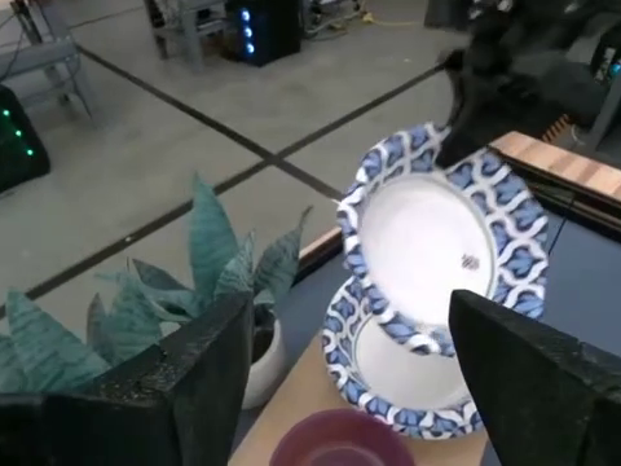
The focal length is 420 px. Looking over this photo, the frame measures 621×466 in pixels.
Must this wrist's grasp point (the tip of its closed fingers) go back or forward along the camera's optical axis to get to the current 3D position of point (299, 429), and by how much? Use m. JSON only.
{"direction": "forward", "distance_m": 0.237}

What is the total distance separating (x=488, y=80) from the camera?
314 millimetres

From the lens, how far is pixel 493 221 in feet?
1.14

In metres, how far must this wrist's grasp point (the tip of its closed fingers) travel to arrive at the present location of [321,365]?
0.38

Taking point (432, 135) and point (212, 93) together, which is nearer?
point (432, 135)

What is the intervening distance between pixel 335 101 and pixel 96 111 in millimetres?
1908

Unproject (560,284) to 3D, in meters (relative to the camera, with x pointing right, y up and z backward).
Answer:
(0.347, -0.071, -0.574)

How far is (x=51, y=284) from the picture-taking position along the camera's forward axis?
6.431ft

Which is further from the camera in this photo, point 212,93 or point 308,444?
point 212,93

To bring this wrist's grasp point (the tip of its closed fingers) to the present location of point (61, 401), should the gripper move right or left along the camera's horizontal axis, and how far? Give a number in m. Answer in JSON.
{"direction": "left", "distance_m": 0.033}

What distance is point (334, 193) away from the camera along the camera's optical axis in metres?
2.34

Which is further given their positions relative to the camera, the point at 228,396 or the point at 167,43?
the point at 167,43

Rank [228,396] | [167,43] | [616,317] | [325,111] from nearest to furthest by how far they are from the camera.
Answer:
[228,396] → [616,317] → [325,111] → [167,43]

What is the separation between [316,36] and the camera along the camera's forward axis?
433.0 cm

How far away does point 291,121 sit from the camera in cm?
301.9

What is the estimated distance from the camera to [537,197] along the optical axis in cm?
71.5

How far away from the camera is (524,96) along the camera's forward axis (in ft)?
1.01

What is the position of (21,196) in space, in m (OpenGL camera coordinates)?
(-1.754, 0.223, -2.537)

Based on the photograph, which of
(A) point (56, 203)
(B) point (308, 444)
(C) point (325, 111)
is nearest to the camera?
(B) point (308, 444)

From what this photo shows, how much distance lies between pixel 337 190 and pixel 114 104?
2.22 meters

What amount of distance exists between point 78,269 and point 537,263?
84.28 inches

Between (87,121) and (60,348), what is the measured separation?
11.282 ft

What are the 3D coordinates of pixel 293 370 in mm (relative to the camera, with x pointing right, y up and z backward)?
(-19, -153, -465)

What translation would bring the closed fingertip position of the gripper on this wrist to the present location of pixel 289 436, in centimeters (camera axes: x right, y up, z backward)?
(-2.9, -14.7, -23.2)

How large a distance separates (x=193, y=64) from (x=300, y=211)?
2281mm

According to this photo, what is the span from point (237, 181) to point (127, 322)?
87.08 inches

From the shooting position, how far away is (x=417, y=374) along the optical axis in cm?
40.4
